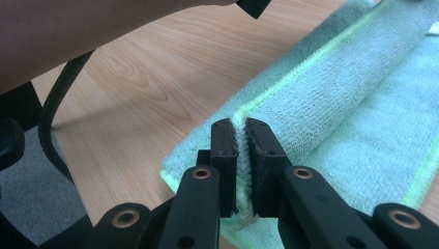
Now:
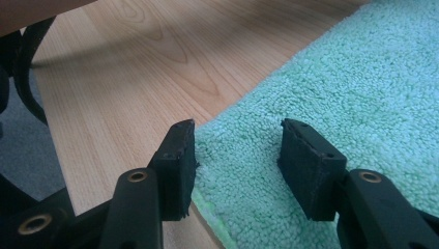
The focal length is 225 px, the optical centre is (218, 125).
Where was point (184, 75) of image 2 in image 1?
[165, 109]
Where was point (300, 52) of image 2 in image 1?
[250, 81]
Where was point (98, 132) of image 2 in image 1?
[103, 157]
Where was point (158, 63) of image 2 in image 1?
[146, 103]
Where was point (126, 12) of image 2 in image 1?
[120, 70]
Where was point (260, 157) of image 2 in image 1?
hidden
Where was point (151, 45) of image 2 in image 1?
[140, 91]
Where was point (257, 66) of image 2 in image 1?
[217, 96]
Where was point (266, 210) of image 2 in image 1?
hidden
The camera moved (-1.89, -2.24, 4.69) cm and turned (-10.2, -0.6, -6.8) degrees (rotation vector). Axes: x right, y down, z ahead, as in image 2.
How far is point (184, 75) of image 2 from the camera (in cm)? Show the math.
In image 1: (165, 109)
Lens distortion: small
Without the rotation = (165, 109) rotated by (10.2, 0.6, 6.8) degrees = (171, 62)
Parallax in x = 171 - 184 = -13 px
Pixels from centre = 171 - 218 = -47 px
Depth = (focal length × move right - pixels from centre × move ahead) / parallax = (225 × (-1.89) - (-47) × 4.69) / (-13) = (-425.25 - (-220.43)) / (-13) = -204.82 / (-13) = 15.8 cm
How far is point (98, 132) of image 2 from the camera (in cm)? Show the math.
In image 1: (103, 157)
Lens distortion: small
Without the rotation = (103, 157) rotated by (10.2, 0.6, 6.8) degrees = (106, 103)
Parallax in y = 103 - 132 = -29 px
Pixels from centre = 103 - 125 = -22 px
Depth = (focal length × move down - pixels from centre × move ahead) / parallax = (225 × (-2.24) - (-22) × 4.69) / (-29) = (-504 - (-103.18)) / (-29) = -400.82 / (-29) = 13.8 cm
